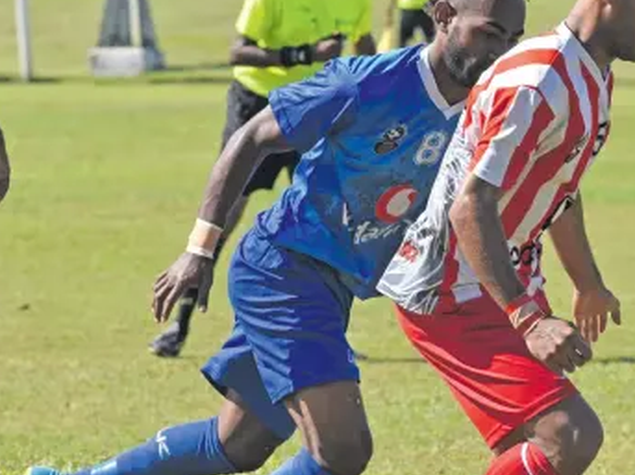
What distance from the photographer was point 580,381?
22241 mm

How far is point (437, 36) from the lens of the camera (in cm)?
1270

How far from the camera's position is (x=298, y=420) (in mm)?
12760

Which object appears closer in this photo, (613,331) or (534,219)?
(534,219)

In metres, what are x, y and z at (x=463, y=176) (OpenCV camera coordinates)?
(0.40, -0.17, 11.94)

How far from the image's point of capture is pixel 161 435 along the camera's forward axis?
44.4ft

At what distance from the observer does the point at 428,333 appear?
40.7 feet

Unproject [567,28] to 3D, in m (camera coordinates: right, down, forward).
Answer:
(0.68, -0.57, 11.88)

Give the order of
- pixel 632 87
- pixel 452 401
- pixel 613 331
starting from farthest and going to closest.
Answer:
pixel 632 87 → pixel 613 331 → pixel 452 401

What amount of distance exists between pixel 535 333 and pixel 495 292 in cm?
22

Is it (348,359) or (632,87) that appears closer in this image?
(348,359)

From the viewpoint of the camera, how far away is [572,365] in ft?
36.8

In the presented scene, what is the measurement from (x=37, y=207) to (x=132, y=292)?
886 cm

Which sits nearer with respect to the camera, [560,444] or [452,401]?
[560,444]

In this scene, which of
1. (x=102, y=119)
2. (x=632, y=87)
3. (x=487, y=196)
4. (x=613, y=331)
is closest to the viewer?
(x=487, y=196)

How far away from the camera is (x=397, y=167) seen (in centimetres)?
1291

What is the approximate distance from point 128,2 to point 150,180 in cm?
2898

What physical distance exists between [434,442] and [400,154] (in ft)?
21.1

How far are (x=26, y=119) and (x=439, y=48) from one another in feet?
130

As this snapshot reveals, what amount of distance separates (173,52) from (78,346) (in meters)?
49.7

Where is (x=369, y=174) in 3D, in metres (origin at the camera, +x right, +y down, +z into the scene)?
(0.15, -0.19, 12.91)

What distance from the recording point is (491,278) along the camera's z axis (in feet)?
37.4

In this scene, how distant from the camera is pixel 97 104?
56.1 meters
